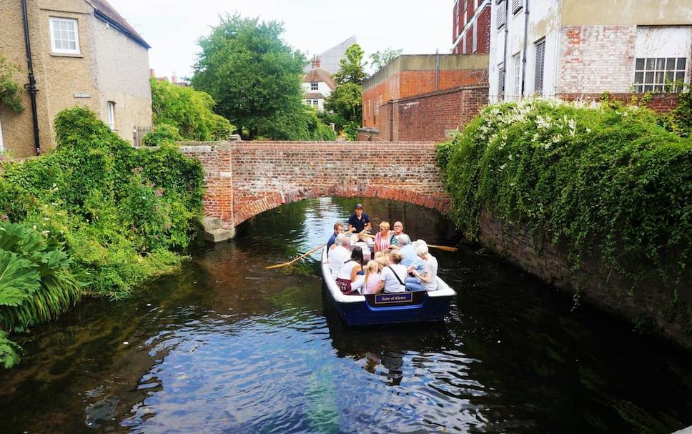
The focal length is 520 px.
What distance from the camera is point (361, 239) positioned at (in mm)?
12312

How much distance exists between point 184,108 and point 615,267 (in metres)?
20.4

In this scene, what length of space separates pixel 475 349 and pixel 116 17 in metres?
19.2

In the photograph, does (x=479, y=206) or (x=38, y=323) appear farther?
(x=479, y=206)

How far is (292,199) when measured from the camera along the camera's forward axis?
49.3 feet

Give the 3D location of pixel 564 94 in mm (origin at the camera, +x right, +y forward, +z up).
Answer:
(5964, 14133, 3358)

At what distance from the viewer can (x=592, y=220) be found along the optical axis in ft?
27.4

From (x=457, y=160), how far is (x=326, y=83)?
5680 cm

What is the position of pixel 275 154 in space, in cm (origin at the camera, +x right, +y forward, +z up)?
(-203, 1490, 179)

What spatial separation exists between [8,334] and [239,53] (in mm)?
22742

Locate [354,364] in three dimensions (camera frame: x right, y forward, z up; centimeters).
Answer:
(14, 791, -225)

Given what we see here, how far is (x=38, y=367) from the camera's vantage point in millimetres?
7668

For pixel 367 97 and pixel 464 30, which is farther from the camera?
pixel 367 97

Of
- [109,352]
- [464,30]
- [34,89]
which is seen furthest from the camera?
[464,30]

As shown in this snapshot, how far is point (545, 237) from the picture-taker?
10344mm

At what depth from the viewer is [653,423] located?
6141 millimetres

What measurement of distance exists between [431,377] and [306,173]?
8.62 m

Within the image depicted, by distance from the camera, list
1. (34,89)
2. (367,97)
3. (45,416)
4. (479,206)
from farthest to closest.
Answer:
(367,97), (34,89), (479,206), (45,416)

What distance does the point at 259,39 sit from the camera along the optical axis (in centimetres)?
2894

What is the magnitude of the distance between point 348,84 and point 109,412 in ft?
146

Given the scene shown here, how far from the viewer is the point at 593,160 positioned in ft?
28.5

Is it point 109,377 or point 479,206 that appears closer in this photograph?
point 109,377

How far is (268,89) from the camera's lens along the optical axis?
2891 centimetres
